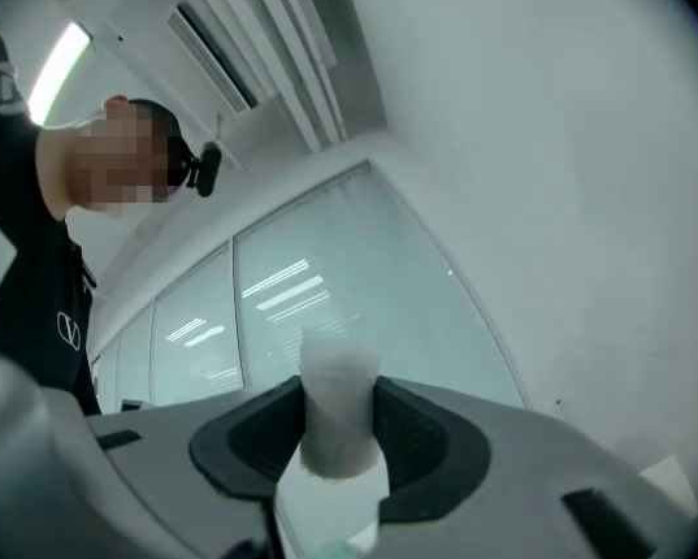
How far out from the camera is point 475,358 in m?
0.630

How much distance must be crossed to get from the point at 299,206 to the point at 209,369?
1.169 meters

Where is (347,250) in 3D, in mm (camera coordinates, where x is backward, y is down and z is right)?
(-984, -148, -6)

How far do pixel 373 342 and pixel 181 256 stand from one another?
1858mm

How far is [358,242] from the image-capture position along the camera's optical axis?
0.984 meters

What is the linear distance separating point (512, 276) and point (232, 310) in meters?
1.422

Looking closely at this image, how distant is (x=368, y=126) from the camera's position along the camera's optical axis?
1347 mm

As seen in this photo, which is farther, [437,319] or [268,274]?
[268,274]

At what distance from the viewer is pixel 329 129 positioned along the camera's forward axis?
125.4cm

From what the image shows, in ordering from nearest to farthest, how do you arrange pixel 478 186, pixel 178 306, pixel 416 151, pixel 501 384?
pixel 501 384 → pixel 478 186 → pixel 416 151 → pixel 178 306

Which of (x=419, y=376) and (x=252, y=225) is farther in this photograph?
(x=252, y=225)

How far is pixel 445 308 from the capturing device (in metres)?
0.736

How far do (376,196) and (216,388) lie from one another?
141.2 centimetres

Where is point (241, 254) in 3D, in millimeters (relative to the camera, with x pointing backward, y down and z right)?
(-1234, -178, -739)

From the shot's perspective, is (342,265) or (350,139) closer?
(342,265)

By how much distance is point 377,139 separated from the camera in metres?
1.243

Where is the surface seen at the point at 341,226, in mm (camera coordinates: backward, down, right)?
(-1059, -290, -42)

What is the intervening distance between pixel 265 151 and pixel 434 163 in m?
1.629

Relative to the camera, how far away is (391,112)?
1070 millimetres

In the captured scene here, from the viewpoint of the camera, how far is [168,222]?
1.934 metres

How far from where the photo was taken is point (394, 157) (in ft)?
3.664

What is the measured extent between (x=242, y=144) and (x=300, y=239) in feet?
5.239

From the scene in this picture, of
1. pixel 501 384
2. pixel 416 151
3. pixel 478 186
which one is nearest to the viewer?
pixel 501 384
